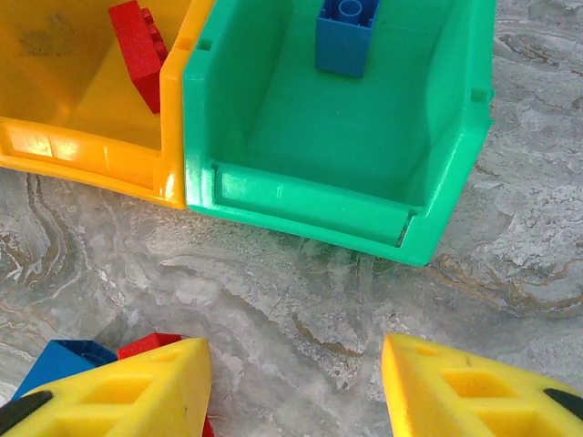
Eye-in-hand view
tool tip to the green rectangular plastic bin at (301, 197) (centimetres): 8.3
